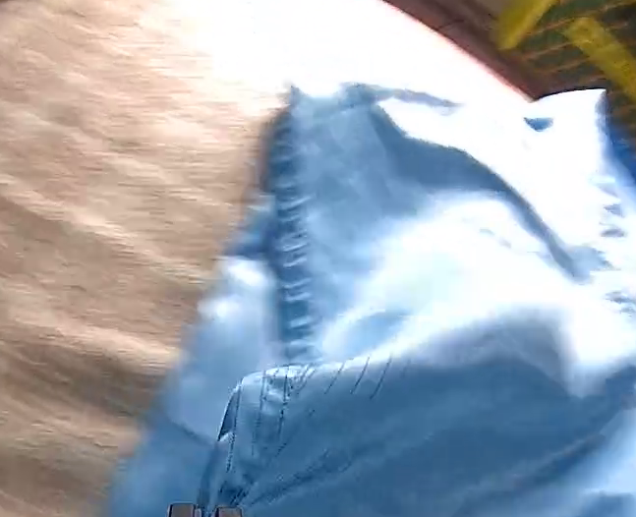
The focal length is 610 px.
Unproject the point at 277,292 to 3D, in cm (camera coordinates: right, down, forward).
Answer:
(-1.5, 1.2, 22.1)

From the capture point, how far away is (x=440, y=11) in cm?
104.9

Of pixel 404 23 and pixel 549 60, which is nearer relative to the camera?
pixel 404 23

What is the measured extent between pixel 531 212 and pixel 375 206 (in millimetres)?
105

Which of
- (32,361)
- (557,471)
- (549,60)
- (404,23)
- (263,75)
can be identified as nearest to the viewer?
(32,361)

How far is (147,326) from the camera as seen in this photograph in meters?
0.19

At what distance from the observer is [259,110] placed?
0.31 meters

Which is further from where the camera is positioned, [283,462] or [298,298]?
[298,298]

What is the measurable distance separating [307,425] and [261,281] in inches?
2.87

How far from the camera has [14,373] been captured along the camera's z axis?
0.15 meters

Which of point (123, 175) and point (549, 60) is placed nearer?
point (123, 175)

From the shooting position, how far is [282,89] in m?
0.33

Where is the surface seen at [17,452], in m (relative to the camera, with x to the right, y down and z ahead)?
(-0.077, 0.049, 0.136)

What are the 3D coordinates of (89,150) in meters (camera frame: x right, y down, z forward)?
(-0.089, -0.046, 0.228)

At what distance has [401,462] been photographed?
0.581 ft

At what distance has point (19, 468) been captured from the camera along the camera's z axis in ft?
0.44

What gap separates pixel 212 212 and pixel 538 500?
0.17 metres

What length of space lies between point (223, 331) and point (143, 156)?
9.1 centimetres

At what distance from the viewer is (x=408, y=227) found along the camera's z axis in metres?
0.28

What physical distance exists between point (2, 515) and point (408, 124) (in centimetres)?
27.9

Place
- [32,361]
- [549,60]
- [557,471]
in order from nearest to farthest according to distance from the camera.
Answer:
[32,361]
[557,471]
[549,60]

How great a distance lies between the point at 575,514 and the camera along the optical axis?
0.20 metres

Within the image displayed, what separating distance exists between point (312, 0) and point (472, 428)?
0.37 m
